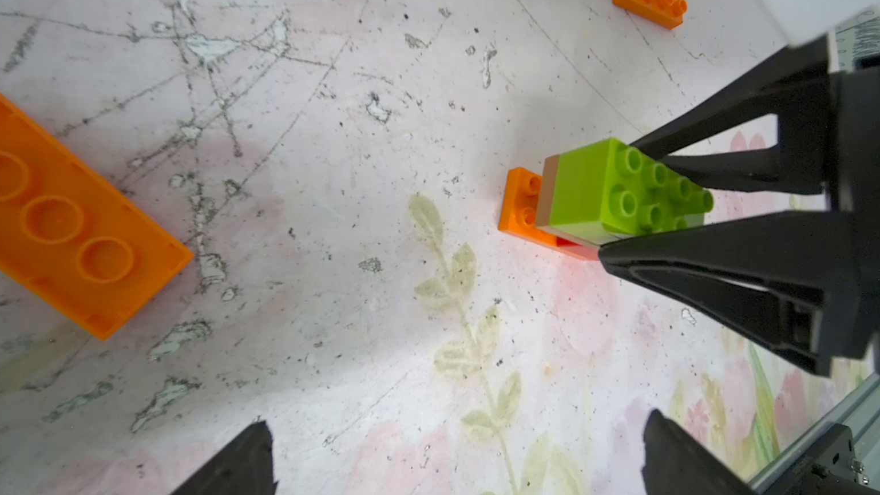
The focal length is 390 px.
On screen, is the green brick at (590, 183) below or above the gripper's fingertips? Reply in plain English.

In the 2D image, the green brick at (590, 183) is above the gripper's fingertips.

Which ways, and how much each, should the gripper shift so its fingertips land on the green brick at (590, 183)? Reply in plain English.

2.0 in to the right, 1.4 in up and 3.1 in forward in the gripper frame.

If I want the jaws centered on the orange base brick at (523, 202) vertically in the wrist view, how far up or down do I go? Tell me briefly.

Moving 0.4 in up aligns it.

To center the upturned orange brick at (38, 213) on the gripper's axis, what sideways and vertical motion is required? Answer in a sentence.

Move the gripper 4.6 in to the left and 1.7 in up.

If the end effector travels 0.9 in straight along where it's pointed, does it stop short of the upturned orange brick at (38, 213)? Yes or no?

yes

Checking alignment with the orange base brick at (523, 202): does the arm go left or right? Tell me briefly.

Right, judging by the image.

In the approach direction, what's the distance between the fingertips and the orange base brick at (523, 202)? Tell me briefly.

4.7 in along the approach axis.

